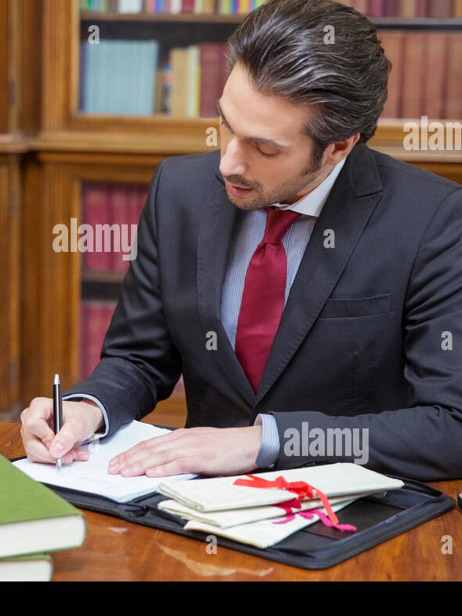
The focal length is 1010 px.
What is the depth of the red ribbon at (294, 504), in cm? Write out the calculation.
Endpoints: (233, 482), (355, 531)
Real span: about 14.5 cm
Apparent span = sqrt((355 - 233)^2 + (531 - 482)^2) = 131 px
Depth = focal length * real span / apparent span = 1010 * 14.5 / 131 = 111.8 cm
